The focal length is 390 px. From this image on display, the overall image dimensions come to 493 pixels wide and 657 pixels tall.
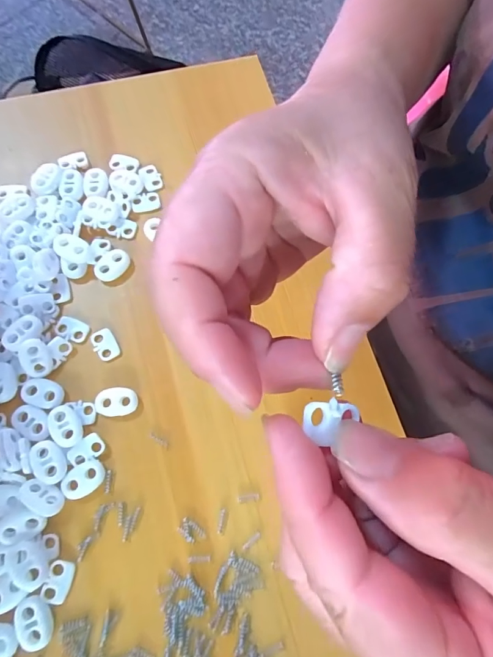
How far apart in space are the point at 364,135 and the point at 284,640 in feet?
0.730

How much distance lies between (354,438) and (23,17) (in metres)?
1.381

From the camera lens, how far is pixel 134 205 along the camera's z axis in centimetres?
25.1

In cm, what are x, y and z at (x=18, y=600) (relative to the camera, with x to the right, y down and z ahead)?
(-10.8, 12.8, 18.8)

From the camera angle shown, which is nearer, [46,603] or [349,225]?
[349,225]

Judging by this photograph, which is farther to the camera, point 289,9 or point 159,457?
point 289,9

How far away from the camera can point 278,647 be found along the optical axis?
0.191m

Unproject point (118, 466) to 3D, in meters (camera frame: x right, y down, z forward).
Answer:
(-0.068, 0.074, 0.212)

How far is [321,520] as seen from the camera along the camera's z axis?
9.3 cm

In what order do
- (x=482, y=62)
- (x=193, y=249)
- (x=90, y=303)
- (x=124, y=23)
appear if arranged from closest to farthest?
(x=193, y=249) → (x=482, y=62) → (x=90, y=303) → (x=124, y=23)

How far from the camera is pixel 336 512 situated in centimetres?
9.5

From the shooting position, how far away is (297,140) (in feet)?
0.359

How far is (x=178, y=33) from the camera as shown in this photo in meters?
1.014

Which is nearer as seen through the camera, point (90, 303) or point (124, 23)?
point (90, 303)

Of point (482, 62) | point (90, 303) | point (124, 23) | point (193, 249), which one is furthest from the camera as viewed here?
point (124, 23)

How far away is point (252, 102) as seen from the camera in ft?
0.983

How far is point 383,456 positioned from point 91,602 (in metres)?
0.175

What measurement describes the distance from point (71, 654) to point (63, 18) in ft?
4.462

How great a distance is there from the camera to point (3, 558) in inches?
7.56

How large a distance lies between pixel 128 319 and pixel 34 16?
122.4 centimetres

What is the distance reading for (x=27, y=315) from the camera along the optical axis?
8.69 inches

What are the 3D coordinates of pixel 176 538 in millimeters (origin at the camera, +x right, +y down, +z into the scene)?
(-36, 107, 203)

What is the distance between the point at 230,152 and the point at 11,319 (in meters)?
0.178
